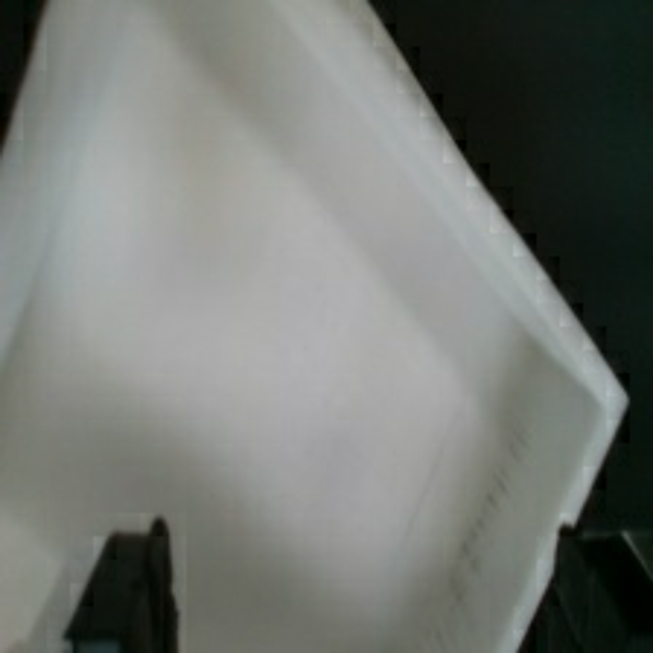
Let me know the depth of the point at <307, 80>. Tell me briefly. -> The camera is 6.9 in from the point at <307, 80>.
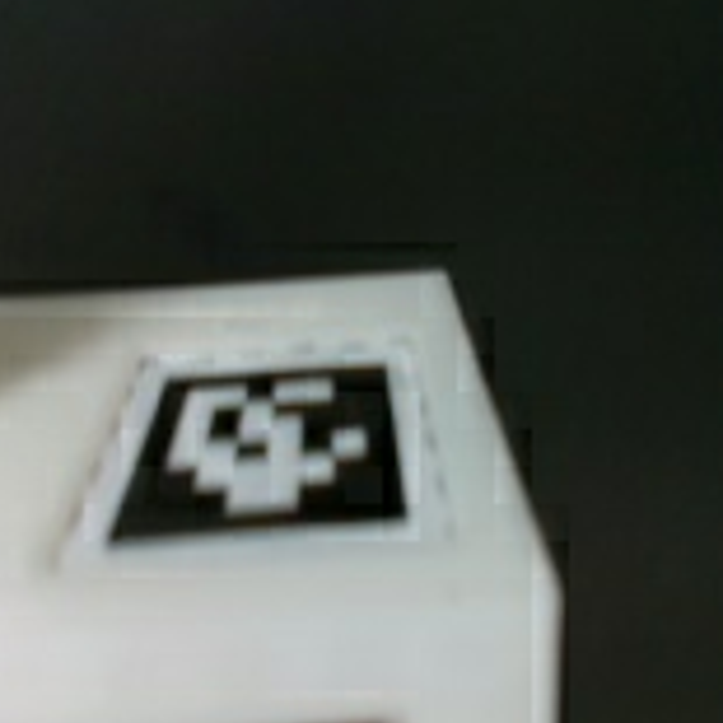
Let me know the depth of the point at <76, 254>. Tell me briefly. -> The camera is 5.3 in from the point at <76, 254>.
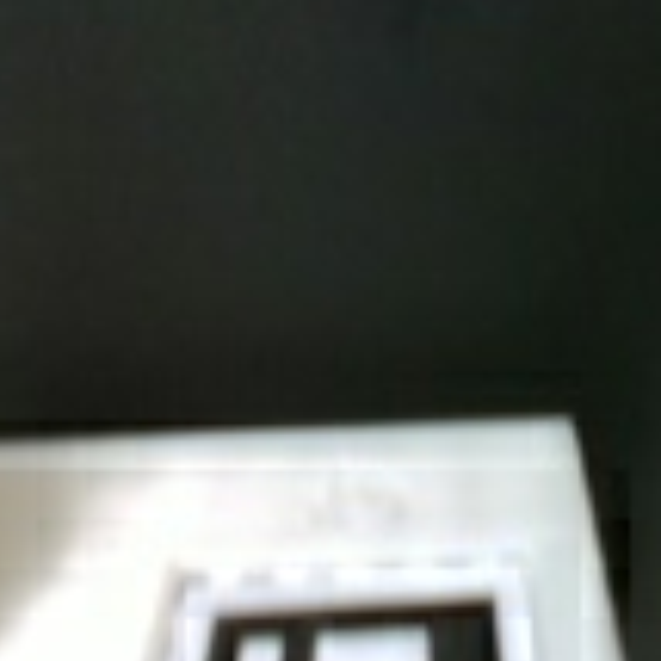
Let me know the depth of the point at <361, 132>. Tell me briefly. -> The camera is 3.8 in from the point at <361, 132>.
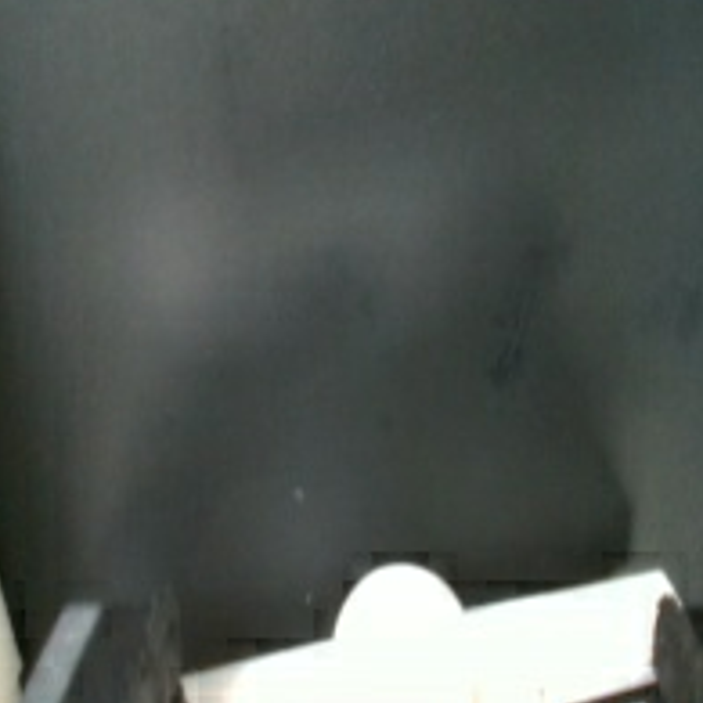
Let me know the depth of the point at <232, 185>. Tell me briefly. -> The camera is 3.6 in from the point at <232, 185>.
